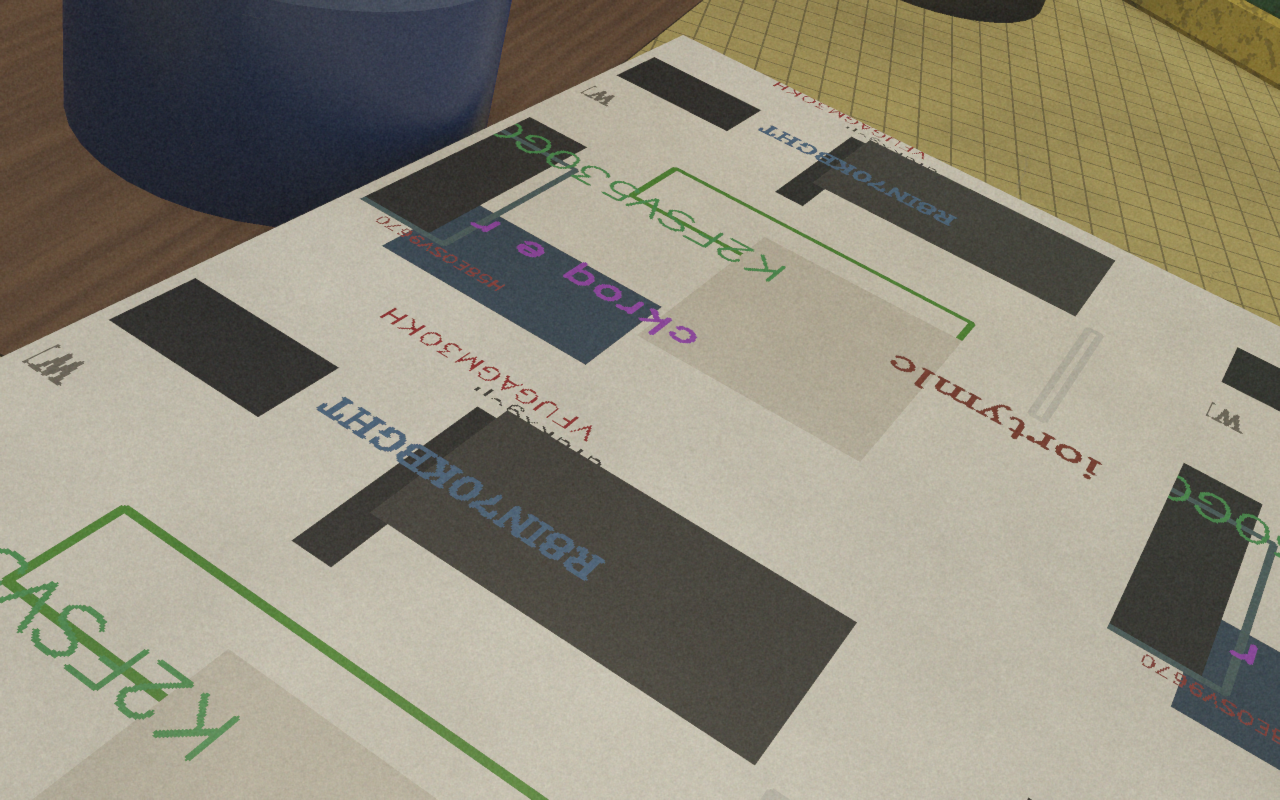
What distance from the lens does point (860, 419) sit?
0.203 meters

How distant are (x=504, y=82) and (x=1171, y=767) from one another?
0.641 ft

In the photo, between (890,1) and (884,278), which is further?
(890,1)

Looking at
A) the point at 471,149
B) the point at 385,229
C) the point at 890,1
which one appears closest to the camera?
the point at 385,229

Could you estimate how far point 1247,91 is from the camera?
0.411 m

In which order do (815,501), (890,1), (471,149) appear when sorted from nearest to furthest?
(815,501) < (471,149) < (890,1)

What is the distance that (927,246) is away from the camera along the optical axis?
250 mm

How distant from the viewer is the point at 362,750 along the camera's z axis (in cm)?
13.8

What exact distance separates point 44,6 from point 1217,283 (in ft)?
0.827

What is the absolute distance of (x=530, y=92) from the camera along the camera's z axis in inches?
11.60

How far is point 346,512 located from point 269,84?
8.6 centimetres

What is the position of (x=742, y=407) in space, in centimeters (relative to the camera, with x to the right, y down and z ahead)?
(1.5, 0.1, 19.8)

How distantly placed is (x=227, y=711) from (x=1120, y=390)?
0.503 ft

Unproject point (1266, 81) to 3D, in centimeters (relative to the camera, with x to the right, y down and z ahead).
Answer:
(19.0, -9.7, 42.1)

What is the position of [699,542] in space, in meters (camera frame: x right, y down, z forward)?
(0.007, 0.018, 0.174)

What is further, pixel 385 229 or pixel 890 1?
pixel 890 1

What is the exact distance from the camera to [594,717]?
148 millimetres

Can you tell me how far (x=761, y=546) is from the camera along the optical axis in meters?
0.176

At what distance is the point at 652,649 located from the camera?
158mm

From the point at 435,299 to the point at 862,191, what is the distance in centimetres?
9.7

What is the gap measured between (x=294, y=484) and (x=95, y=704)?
0.038 metres

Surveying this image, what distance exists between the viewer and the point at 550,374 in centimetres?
19.3

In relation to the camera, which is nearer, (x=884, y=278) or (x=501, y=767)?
(x=501, y=767)
